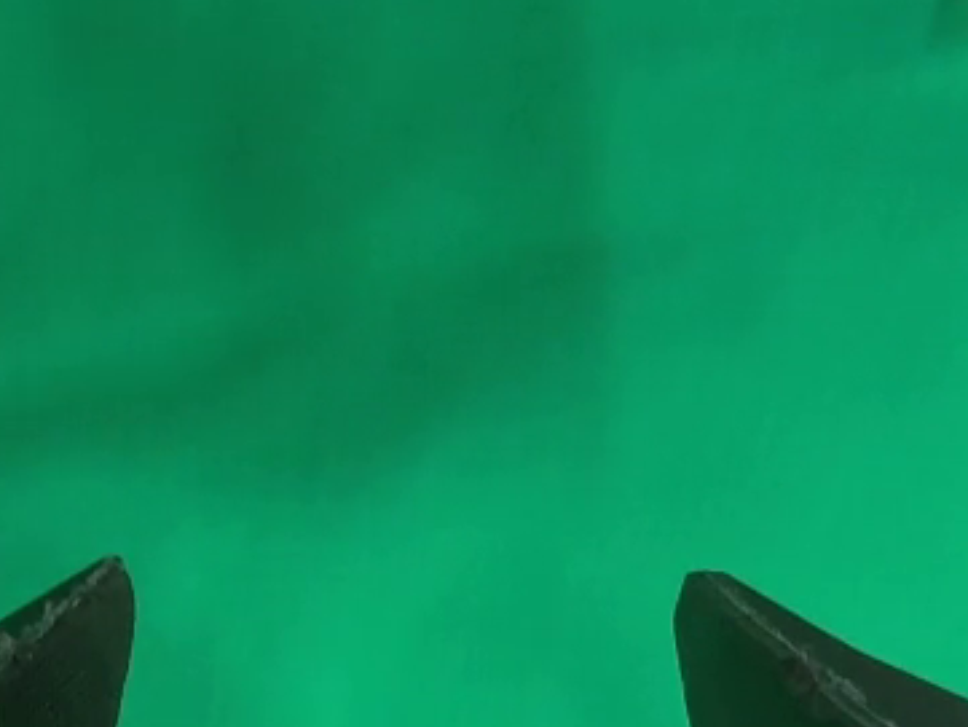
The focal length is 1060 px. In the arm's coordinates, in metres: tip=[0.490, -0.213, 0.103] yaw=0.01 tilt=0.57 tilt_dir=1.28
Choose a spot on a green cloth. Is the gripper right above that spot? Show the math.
Green cloth: pixel (430, 229)
Spot straight below the gripper: (348, 420)
Error right in the picture ~ 0.016 m
Error up in the picture ~ 0.039 m
Picture right, in the arm's axes = (cos(yaw), sin(yaw)) = (cos(0.01), sin(0.01)) = (1.000, 0.010)
Picture up, in the arm's axes = (-sin(yaw), cos(yaw)) = (-0.010, 1.000)
Move = error right * picture right + error up * picture up = 0.016 * (1.000, 0.010) + 0.039 * (-0.010, 1.000) = (0.016, 0.039) m
New position = tip + move = (0.490, -0.213) + (0.016, 0.039) = (0.506, -0.174) m
Length of the move = sqrt(0.016**2 + 0.039**2) = 0.042 m
Lined up (within 0.02 m)? 0.042 >= 0.02, so no
